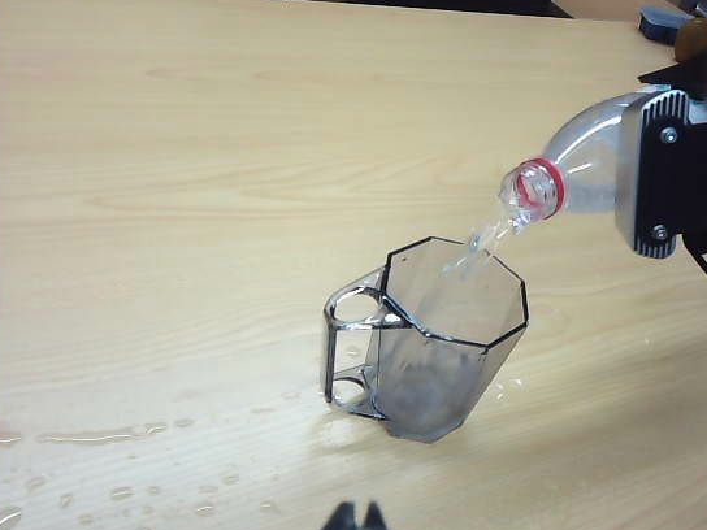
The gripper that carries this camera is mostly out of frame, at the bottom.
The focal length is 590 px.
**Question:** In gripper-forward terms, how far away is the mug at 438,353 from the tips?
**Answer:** 17.5 cm

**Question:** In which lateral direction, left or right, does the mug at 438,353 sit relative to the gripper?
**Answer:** right

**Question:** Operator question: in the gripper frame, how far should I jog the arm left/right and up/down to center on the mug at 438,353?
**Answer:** 1.8 cm to the right, then 9.0 cm down

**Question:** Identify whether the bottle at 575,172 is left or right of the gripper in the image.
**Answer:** right

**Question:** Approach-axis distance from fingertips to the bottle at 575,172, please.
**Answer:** 23.5 cm

